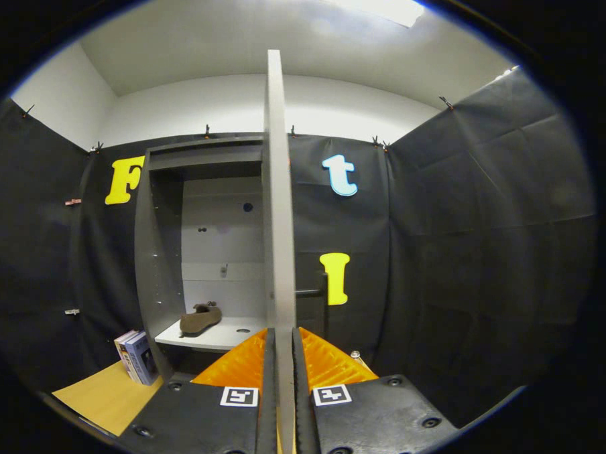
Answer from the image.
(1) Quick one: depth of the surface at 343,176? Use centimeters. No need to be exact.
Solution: About 121 centimeters
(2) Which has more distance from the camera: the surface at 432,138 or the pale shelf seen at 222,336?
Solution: The surface at 432,138
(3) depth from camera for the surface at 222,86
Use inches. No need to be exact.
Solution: About 47 inches
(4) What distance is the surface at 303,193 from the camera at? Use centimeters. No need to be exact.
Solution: About 116 centimeters
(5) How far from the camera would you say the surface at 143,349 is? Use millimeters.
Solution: About 516 millimeters
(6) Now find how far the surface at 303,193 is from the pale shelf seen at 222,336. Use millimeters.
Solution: About 879 millimeters
